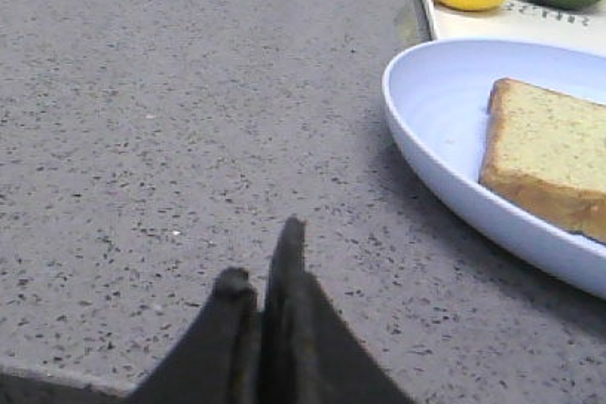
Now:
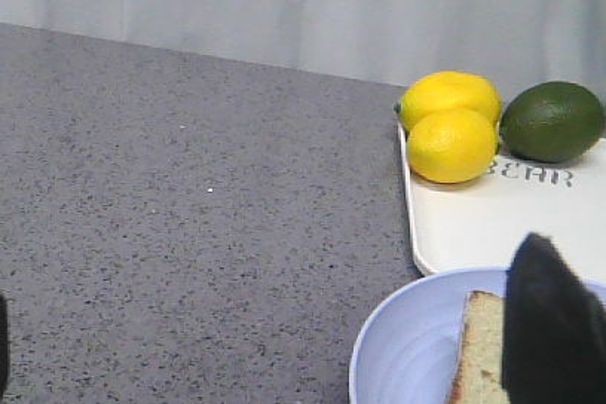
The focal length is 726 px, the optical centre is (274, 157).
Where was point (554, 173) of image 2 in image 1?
[570, 16]
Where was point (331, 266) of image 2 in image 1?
[353, 51]
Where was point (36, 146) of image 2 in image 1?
out of view
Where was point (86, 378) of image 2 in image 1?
[113, 91]
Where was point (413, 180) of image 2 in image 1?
[431, 7]
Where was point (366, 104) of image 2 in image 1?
out of view
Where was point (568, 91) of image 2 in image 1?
out of view
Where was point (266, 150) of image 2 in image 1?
out of view
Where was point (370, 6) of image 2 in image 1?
out of view
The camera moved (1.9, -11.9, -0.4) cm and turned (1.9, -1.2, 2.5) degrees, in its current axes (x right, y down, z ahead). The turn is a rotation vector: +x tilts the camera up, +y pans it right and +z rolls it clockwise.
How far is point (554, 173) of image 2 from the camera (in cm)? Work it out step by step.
Match in image 1: (570, 16)
Lens distortion: small
Corrected for the turn = (570, 16) rotated by (-1.9, 1.2, -2.5) degrees = (580, 27)
Parallax in y = 27 - 173 = -146 px
Pixels from centre = 27 - 157 = -130 px
Depth = (focal length · move down - pixels from centre · move ahead) / parallax = (726 · (-11.9) - (-130) · (-0.4)) / (-146) = (-8639.4 - 52) / (-146) = -8691.4 / (-146) = 59.5 cm
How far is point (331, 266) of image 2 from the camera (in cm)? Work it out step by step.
Match in image 1: (353, 51)
Lens distortion: small
Corrected for the turn = (353, 51) rotated by (-1.9, 1.2, -2.5) degrees = (364, 72)
Parallax in y = 72 - 266 = -194 px
Pixels from centre = 72 - 157 = -85 px
Depth = (focal length · move down - pixels from centre · move ahead) / parallax = (726 · (-11.9) - (-85) · (-0.4)) / (-194) = (-8639.4 - 34) / (-194) = -8673.4 / (-194) = 44.7 cm
